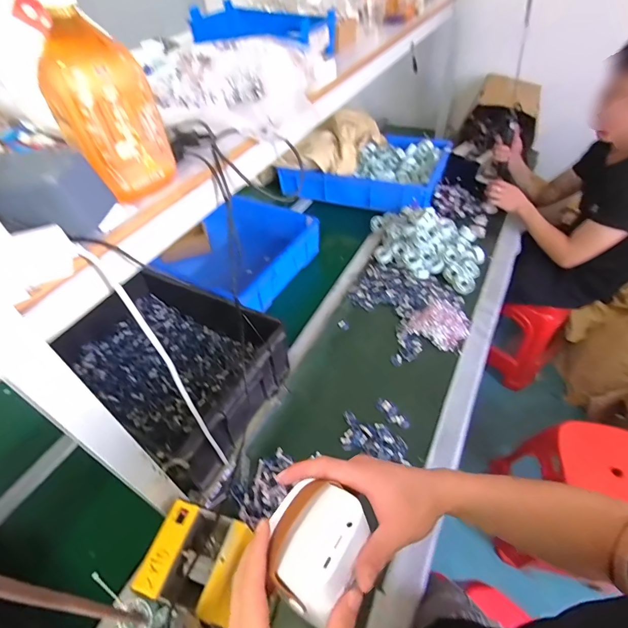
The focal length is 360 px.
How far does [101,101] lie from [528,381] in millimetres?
1981

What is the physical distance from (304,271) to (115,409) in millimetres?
819

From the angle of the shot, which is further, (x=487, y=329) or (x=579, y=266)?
(x=579, y=266)

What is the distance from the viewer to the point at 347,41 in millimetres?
1000

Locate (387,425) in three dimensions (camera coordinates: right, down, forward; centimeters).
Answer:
(16.7, 25.3, 82.5)

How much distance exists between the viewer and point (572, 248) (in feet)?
4.258

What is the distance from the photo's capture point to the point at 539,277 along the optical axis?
4.618 feet

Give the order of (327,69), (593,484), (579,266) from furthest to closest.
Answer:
(579,266), (593,484), (327,69)

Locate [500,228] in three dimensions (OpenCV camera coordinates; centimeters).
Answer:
(74.5, -34.3, 145.7)

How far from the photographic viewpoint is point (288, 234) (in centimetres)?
124.2

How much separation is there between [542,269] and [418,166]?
2.123 ft

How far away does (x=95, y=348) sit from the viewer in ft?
3.025

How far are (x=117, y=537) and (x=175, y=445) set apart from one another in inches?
7.83

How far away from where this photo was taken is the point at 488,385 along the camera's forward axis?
187.0 cm

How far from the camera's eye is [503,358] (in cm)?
179.6

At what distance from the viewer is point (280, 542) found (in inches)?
11.22

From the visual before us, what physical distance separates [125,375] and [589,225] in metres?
1.507

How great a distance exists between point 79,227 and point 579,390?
6.710ft

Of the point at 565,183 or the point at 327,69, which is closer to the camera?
the point at 327,69

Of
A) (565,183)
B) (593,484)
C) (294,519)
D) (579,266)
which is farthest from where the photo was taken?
(565,183)

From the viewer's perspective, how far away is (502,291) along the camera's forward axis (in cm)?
111.9

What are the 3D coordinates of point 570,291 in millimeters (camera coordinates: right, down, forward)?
(998, -86, 1420)
